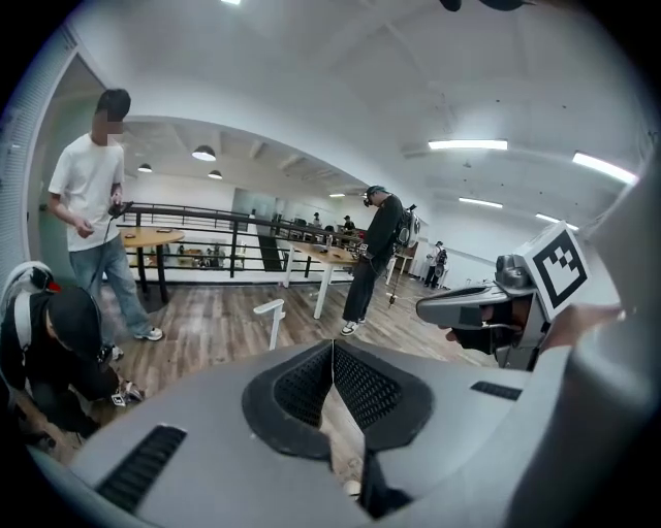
1. Check whether the distance from the camera to the spot at column 370, row 250 is below 1.9 m.
yes
2. I'd like the distance from the camera to the spot at column 431, row 288. Measure in m. No need to be exact. Just the number.
4.8
3. How much distance separates the camera from the spot at column 241, row 352? Measure in m. No need to be exact. Just the number.
1.1
4. what depth is the spot at column 253, row 323 at
Measure in m. No need to be exact. Just the number.
1.5
5. If I'm looking through this camera, how far away is the spot at column 386, row 333? Measure in m. No need to be exact. Just the number.
1.9
6. Compare the depth of the spot at column 287, row 314 and the spot at column 212, row 208; which is closer to the camera?
spot at column 287, row 314
